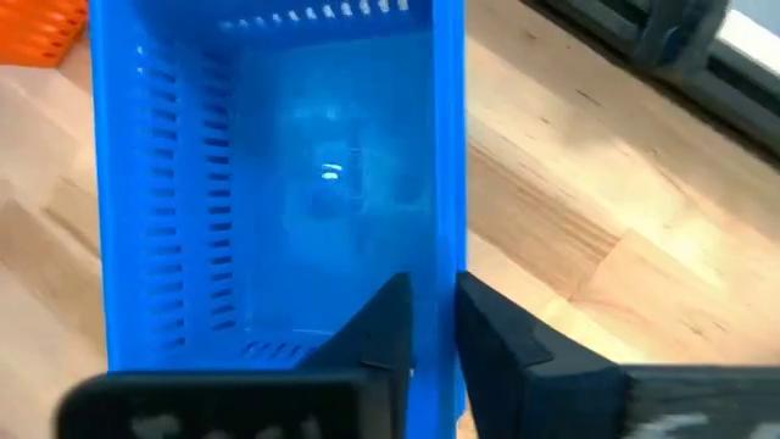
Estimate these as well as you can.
the blue basket @ <280, 103> alignment move from the gripper axis (centimeters; count right and up as positive) = (-6.3, 4.3)
range to the orange basket @ <42, 23> (centimeters) = 18.8
the orange basket @ <42, 23> left or right of hand = left
fingers to the blue basket @ <280, 103> forward along the approach axis (centimeters) = 9.0
